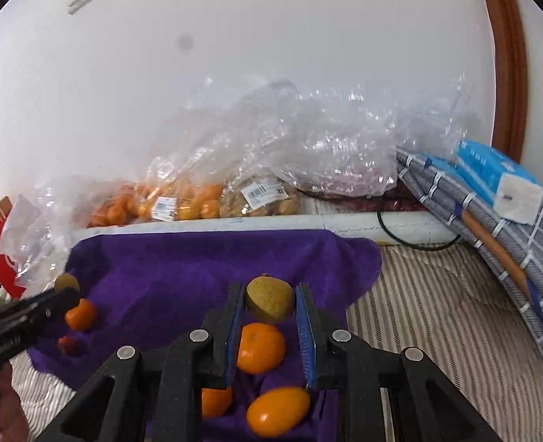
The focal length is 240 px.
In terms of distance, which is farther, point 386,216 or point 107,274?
point 107,274

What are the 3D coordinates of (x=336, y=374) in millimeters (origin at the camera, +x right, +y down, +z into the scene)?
(20, 47, 62)

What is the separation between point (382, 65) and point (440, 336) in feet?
1.239

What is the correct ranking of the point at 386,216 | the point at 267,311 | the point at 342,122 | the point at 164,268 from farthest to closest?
1. the point at 342,122
2. the point at 164,268
3. the point at 386,216
4. the point at 267,311

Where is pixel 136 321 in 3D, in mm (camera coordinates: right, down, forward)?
(-142, 104, 209)

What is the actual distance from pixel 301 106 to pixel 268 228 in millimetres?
186

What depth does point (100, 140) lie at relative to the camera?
0.397 meters

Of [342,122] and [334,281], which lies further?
[342,122]

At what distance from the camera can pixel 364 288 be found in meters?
0.210

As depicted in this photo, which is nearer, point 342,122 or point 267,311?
point 267,311

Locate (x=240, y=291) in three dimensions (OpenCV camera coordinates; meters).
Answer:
(-0.015, 0.033, 0.108)

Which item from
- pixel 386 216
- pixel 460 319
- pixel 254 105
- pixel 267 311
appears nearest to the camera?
pixel 267 311

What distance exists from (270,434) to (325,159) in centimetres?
29.3

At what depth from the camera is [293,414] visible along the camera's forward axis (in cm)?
10.9

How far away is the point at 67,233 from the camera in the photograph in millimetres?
290

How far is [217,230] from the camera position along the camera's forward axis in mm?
264

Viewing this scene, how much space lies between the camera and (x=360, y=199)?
29.1 centimetres

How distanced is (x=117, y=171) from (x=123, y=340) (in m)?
0.381

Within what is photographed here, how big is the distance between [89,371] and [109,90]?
46.3 centimetres

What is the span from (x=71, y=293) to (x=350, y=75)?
0.447 m

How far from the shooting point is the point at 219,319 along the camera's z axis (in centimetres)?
8.6

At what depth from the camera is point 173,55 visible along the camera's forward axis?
30.9 centimetres

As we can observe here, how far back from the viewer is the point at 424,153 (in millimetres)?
298
